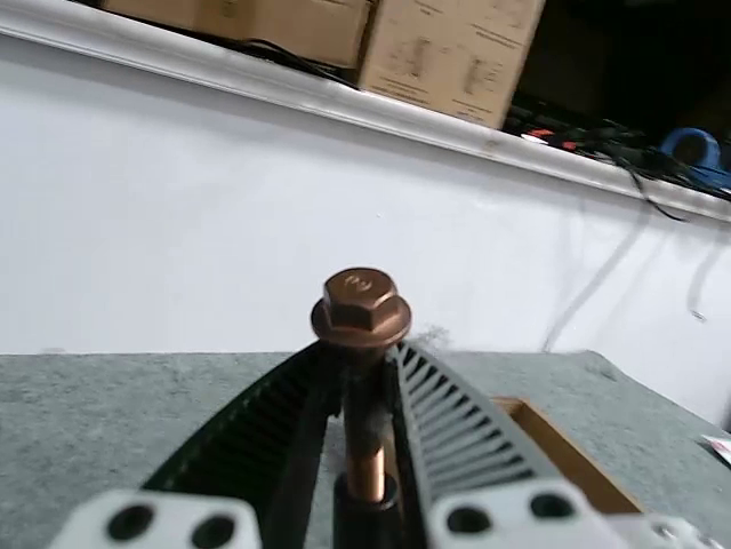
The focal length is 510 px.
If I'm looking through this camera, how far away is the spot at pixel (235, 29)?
374mm.
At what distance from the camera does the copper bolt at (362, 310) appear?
Somewhere near 112mm.
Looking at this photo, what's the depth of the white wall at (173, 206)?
Looks like 424mm.
